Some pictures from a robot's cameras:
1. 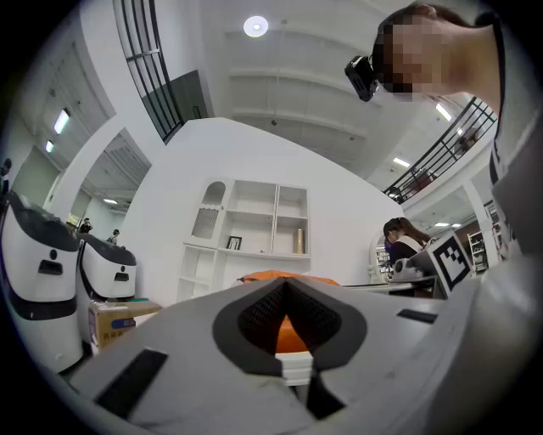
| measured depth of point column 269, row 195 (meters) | 1.3 |
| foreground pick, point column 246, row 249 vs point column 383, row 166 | point column 246, row 249 |
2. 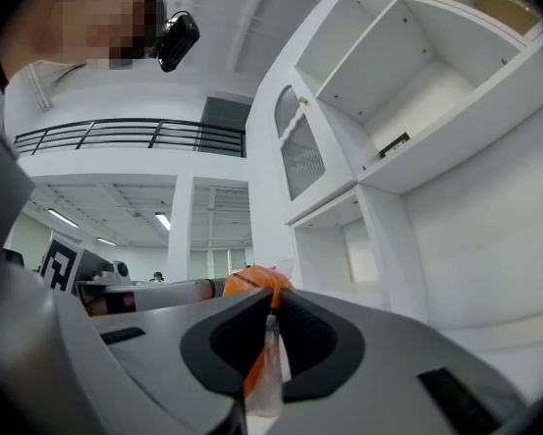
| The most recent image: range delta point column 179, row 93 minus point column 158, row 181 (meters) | 0.7 |
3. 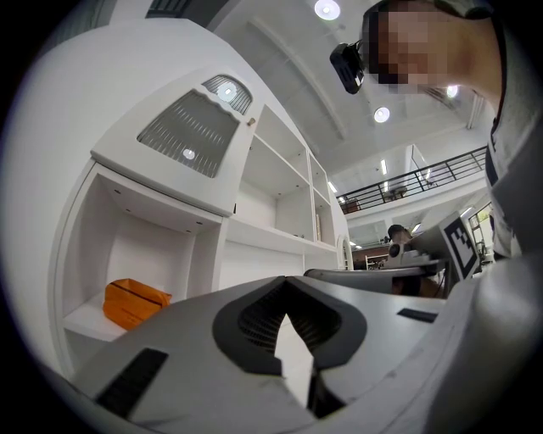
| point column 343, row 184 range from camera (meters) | 5.3 |
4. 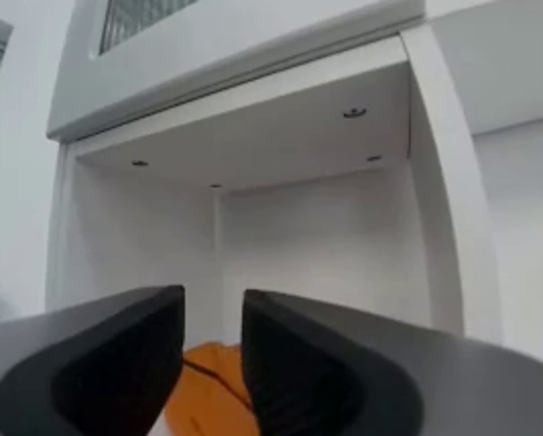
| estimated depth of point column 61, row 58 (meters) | 0.2 |
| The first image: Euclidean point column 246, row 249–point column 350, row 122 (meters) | 5.1 |
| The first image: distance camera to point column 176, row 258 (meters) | 1.0 |
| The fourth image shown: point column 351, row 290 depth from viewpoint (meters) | 0.4 |
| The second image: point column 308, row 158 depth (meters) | 0.4 |
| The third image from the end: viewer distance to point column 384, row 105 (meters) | 0.4 |
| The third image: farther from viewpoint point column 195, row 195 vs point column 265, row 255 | point column 265, row 255 |
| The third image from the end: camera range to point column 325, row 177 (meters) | 0.3 |
